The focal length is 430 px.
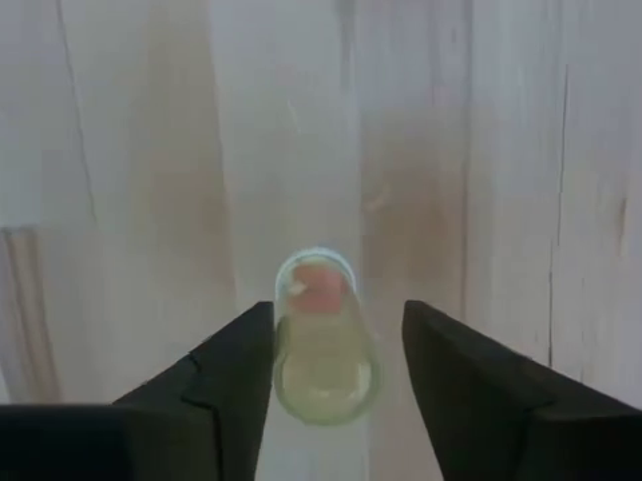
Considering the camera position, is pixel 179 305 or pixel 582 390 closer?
pixel 582 390

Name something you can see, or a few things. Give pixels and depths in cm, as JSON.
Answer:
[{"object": "whitish bottle", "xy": [324, 338], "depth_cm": 12.3}]

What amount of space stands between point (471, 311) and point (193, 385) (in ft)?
0.377

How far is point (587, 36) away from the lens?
13.6 centimetres

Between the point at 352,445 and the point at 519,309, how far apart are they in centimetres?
7.8

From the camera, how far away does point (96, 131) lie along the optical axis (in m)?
0.134

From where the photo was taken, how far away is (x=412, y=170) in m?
0.142

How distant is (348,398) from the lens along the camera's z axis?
0.120 meters

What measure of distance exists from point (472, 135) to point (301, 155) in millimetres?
55

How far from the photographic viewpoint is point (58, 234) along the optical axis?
141 millimetres

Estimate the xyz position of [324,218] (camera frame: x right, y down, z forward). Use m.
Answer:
(0.001, -0.007, 0.144)

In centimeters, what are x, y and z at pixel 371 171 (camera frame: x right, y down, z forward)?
(1.6, -2.2, 14.1)

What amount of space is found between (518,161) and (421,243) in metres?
0.040

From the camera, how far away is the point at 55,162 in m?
0.136

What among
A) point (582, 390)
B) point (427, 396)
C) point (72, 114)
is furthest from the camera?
point (72, 114)

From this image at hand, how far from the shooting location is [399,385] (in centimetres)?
15.8

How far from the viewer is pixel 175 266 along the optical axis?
14.5 centimetres
